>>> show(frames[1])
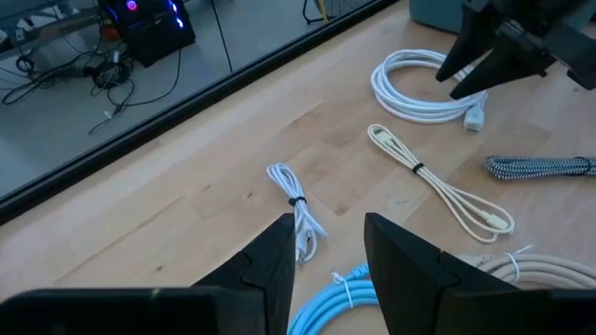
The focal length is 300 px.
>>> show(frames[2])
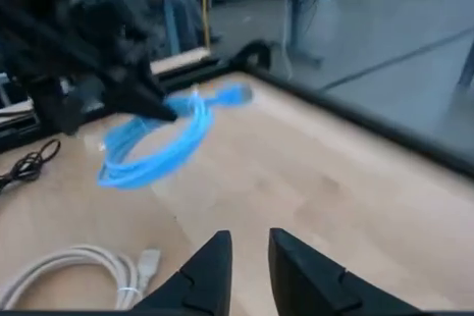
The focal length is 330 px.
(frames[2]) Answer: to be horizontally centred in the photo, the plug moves right.
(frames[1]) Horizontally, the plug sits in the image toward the right.
